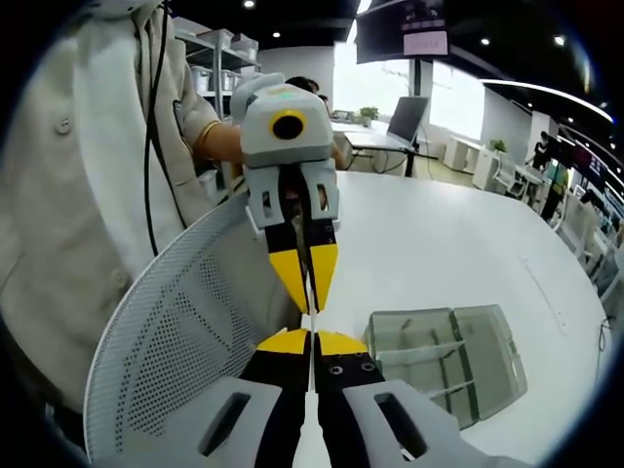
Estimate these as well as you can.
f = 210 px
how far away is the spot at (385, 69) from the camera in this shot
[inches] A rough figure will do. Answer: 126 in
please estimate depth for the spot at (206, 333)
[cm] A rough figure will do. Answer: 17 cm
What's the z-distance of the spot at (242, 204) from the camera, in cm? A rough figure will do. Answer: 24 cm
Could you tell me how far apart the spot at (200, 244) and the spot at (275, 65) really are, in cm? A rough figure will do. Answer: 522 cm
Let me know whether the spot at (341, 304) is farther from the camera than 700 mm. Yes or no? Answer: No
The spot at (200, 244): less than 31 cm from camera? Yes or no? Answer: Yes
